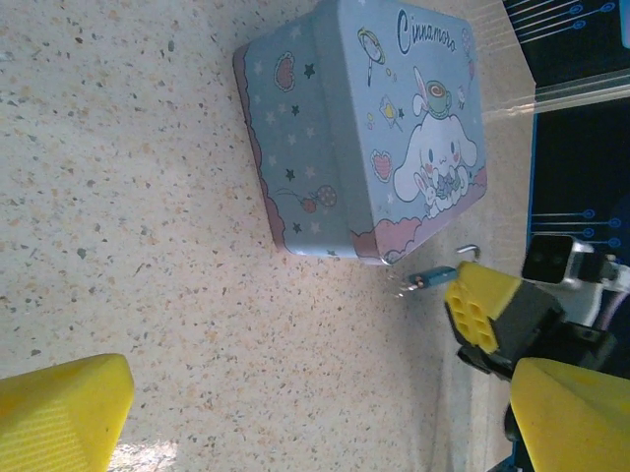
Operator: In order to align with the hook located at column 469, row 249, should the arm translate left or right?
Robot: Right.
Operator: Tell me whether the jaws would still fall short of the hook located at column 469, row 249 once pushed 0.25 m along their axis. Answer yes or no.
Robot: Yes.
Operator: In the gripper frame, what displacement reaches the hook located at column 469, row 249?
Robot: 0.187 m to the right; 0.162 m down; 0.358 m forward.
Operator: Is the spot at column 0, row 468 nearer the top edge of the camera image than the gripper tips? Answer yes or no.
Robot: No.
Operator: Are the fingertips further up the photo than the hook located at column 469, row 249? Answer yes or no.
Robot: No.
